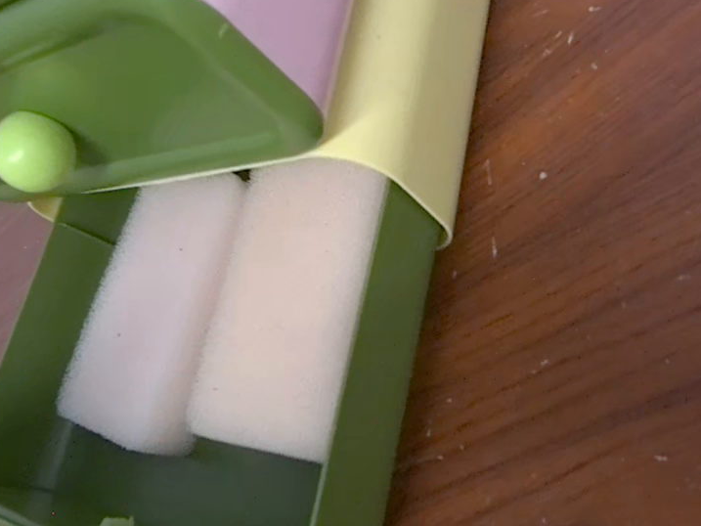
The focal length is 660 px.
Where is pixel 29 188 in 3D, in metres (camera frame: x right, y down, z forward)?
(-0.102, -0.023, 0.213)

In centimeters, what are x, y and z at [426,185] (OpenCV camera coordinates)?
(2.7, -2.5, 22.4)

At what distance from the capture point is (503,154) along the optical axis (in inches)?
10.23

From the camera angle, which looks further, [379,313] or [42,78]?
[379,313]

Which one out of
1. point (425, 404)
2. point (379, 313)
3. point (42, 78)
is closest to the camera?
point (42, 78)

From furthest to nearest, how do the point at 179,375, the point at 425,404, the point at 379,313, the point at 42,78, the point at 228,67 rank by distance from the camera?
the point at 179,375, the point at 425,404, the point at 379,313, the point at 42,78, the point at 228,67

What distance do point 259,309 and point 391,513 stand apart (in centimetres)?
8.2

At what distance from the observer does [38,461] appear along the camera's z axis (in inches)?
12.65

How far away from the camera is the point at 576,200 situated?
0.766 ft

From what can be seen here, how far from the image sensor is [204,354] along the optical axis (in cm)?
27.2

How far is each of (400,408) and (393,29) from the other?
0.388ft

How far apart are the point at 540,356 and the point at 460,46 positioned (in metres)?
0.11

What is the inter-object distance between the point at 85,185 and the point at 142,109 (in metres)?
0.07

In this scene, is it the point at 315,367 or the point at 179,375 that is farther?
the point at 179,375

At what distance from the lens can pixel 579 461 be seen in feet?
0.66

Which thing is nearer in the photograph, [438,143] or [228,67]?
[228,67]

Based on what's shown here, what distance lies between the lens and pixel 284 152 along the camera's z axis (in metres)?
0.20

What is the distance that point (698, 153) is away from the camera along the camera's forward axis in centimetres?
21.5

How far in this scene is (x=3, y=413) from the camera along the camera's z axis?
31.2cm

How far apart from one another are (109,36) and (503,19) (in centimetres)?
18.6

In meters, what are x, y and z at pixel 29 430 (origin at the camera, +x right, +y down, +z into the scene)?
(-0.150, 0.073, 0.318)

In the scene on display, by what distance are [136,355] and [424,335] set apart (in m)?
0.13

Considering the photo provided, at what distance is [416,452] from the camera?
0.23 meters
